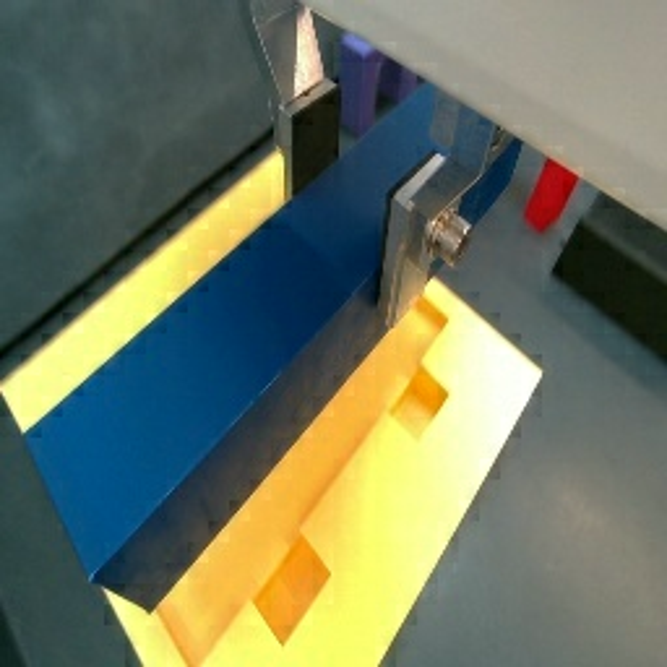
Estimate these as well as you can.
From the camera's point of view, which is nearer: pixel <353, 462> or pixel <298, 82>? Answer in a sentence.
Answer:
Between pixel <298, 82> and pixel <353, 462>, the nearer to the camera turns out to be pixel <298, 82>.
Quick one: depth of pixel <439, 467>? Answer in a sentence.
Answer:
From the lens, pixel <439, 467> is about 8.7 in away.
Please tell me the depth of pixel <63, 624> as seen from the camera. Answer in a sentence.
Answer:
The range from the camera to pixel <63, 624> is 9.2 in.
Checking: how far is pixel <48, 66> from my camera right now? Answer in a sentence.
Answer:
The depth of pixel <48, 66> is 12.2 in.
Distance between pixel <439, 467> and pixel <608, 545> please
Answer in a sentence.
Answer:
The direct distance between pixel <439, 467> and pixel <608, 545> works out to 5.1 in.
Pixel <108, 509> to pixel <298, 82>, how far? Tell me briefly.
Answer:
Straight-line distance, pixel <108, 509> to pixel <298, 82>: 4.1 in.
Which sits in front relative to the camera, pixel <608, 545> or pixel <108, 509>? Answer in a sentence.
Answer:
Comparing how far pixel <608, 545> and pixel <108, 509> are from the camera, the nearer is pixel <108, 509>.
